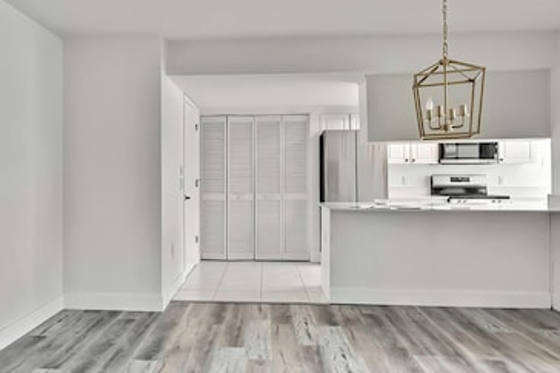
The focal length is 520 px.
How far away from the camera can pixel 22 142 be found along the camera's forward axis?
3.64 meters

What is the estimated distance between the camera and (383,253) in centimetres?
484

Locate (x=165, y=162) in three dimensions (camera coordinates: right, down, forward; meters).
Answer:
(-1.02, -0.21, 4.50)

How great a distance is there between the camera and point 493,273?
4.84 meters

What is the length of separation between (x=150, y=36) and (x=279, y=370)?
9.47 ft

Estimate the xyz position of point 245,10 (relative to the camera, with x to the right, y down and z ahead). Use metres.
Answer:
(-0.26, -1.29, 3.75)

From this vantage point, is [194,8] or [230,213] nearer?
[194,8]

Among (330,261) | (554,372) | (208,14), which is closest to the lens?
(554,372)

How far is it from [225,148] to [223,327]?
3650 mm

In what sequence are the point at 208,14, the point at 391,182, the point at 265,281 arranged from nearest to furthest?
the point at 208,14 → the point at 265,281 → the point at 391,182

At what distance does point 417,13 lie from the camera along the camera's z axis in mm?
4023

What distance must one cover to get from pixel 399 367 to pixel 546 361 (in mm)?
942

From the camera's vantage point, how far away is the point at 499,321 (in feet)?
14.3

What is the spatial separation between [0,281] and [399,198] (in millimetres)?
5188

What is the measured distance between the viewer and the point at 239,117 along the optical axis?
7.21 meters

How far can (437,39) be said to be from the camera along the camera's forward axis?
15.4ft

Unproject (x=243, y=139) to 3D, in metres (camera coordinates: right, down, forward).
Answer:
(-0.52, -0.66, 7.23)

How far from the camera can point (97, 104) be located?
4.35 meters

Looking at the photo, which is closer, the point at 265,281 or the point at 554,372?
the point at 554,372

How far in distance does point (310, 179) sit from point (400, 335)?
356cm

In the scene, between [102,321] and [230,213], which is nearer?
[102,321]

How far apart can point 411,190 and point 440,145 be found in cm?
75

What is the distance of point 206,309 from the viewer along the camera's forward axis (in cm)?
451
